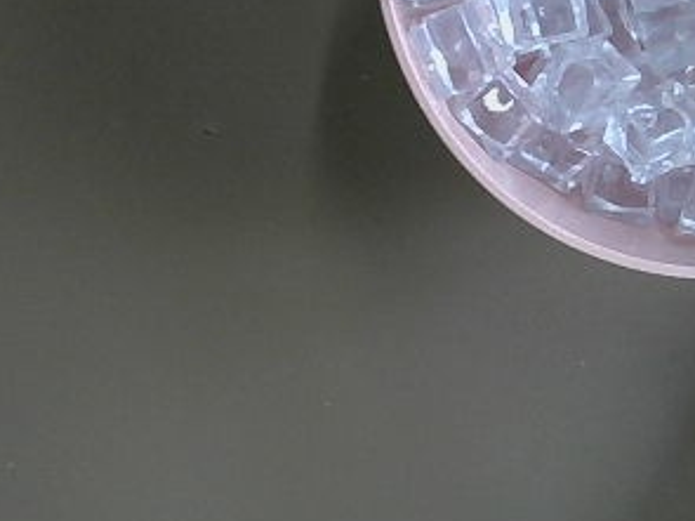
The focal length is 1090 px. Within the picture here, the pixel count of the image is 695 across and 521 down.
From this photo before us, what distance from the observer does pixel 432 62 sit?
0.316 metres

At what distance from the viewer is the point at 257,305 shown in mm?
420

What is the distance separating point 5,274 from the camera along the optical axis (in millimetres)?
427

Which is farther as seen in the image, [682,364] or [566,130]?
[682,364]

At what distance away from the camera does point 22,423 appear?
434 mm

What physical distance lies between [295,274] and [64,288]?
3.45 inches

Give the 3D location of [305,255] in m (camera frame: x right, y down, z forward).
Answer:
(-0.016, -0.002, 0.416)

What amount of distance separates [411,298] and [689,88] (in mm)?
134

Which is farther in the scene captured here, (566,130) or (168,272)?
(168,272)

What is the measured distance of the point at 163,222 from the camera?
16.50 inches

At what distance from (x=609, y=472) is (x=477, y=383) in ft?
0.205

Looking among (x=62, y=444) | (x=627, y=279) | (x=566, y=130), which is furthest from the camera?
(x=62, y=444)

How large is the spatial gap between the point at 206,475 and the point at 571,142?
196 mm

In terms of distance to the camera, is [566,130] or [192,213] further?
[192,213]

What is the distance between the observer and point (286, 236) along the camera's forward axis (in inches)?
16.36

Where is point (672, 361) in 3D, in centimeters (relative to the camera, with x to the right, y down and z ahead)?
(12.4, 3.9, 40.8)

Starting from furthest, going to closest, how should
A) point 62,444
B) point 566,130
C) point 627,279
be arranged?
point 62,444
point 627,279
point 566,130

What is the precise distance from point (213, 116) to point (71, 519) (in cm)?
16.6

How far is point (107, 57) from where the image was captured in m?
0.413

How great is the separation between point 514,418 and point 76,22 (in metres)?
0.221

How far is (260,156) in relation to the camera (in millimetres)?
413

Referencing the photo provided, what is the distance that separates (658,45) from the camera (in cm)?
33.6

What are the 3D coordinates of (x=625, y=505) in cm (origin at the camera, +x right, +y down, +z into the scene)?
(10.8, 9.6, 41.7)
